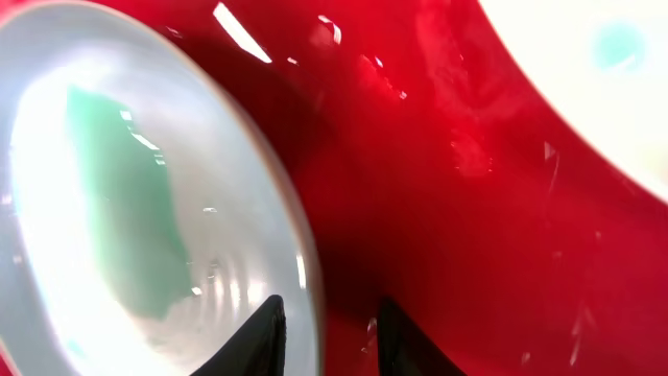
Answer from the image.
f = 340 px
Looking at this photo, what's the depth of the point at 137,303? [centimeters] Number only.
13.8
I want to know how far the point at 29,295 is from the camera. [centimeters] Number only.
15.8
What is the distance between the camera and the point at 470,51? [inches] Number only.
3.1
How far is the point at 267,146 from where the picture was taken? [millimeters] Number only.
103
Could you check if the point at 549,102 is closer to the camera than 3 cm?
No.
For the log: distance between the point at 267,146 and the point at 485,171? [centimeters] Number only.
6.1
